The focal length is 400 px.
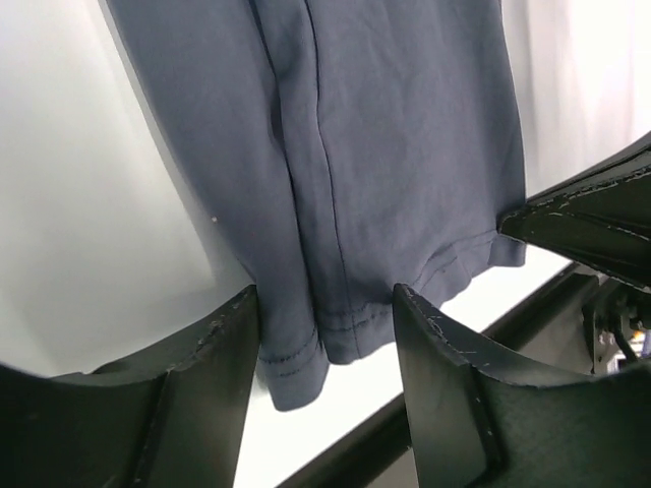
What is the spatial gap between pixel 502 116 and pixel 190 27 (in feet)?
0.53

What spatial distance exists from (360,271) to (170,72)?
9.1cm

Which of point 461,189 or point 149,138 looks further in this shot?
point 461,189

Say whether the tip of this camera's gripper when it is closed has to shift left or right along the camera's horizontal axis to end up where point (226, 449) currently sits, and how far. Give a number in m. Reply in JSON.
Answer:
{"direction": "left", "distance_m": 0.024}

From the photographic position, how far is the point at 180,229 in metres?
0.13

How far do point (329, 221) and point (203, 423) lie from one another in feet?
0.25

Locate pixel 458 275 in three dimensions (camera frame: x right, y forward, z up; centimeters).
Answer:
(6.7, 19.9, -1.7)

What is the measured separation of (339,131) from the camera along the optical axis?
139 millimetres

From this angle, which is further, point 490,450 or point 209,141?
point 209,141

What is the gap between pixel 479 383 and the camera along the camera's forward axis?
64mm

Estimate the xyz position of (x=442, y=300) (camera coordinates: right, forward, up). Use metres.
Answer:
(0.058, 0.196, -0.029)

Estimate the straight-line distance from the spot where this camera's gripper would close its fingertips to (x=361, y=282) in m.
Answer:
0.02

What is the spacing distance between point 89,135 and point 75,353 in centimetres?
6.3

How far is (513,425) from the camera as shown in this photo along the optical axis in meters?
0.05

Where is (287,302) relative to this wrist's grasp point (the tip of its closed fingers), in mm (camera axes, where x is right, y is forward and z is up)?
(-12, -12, -3)

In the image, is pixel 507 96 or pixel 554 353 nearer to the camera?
pixel 507 96

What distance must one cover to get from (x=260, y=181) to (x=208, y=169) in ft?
0.05

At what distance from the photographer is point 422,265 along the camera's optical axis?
0.18 m

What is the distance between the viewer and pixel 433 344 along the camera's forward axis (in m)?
0.09

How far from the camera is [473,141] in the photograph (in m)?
0.20

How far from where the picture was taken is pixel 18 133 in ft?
0.33

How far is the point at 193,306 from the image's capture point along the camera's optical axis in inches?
5.29

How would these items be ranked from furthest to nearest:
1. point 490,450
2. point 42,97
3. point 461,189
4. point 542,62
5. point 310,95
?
point 542,62, point 461,189, point 310,95, point 42,97, point 490,450

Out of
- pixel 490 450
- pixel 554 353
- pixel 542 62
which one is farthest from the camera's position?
pixel 554 353

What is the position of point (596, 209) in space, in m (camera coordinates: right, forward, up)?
(0.129, 0.187, 0.015)

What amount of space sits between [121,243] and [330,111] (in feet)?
0.26

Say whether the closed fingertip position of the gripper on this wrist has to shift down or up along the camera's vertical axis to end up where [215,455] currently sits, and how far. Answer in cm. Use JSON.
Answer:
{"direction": "down", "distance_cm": 3.3}
